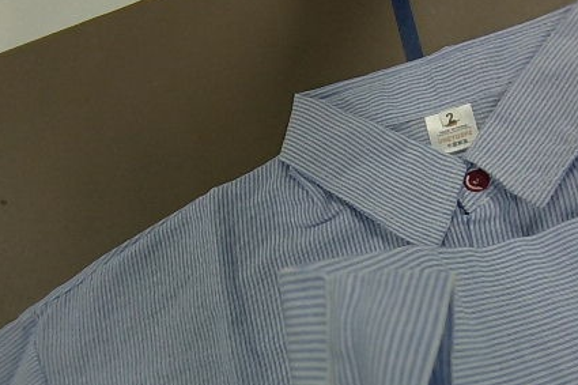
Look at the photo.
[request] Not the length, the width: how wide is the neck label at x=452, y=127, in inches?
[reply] Best guess: 1.1 in.
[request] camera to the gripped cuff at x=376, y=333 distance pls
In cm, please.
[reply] Approximately 18.0 cm.
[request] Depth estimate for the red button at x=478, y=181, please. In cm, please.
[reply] Around 32.8 cm.
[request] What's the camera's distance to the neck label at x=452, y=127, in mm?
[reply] It's roughly 343 mm from the lens.
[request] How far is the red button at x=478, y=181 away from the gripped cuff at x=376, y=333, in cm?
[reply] That's roughly 17.3 cm.
